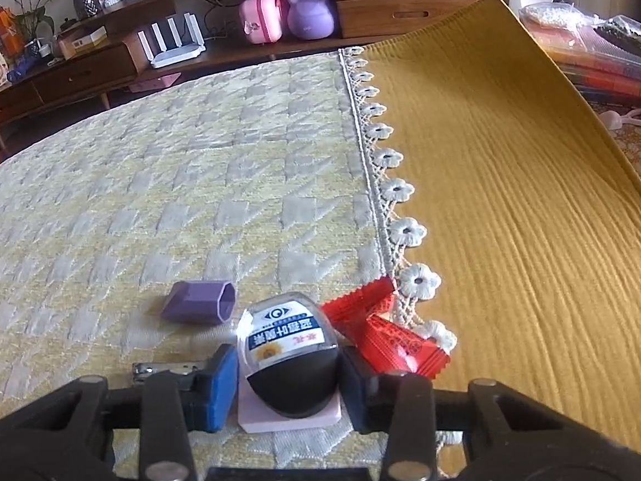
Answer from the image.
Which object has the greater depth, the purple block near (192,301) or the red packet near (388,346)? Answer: My answer is the purple block.
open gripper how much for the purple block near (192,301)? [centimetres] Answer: Something like 2.1 cm.
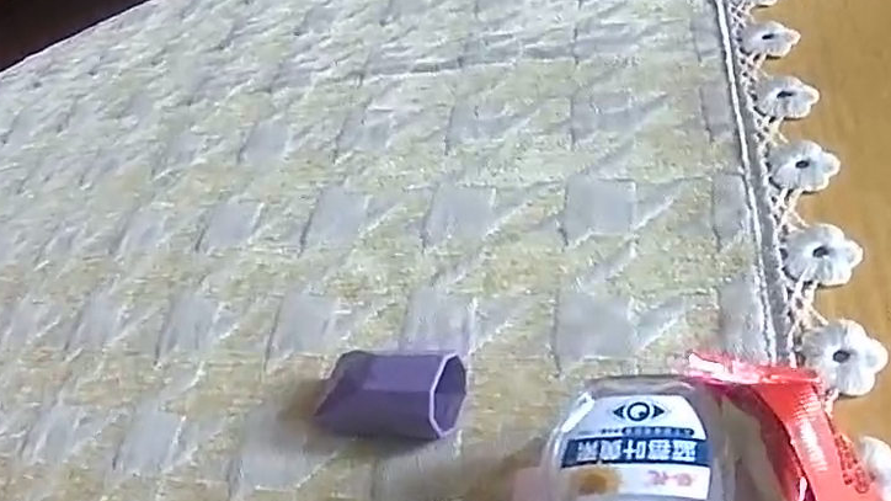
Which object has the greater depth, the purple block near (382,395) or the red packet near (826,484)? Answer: My answer is the purple block.
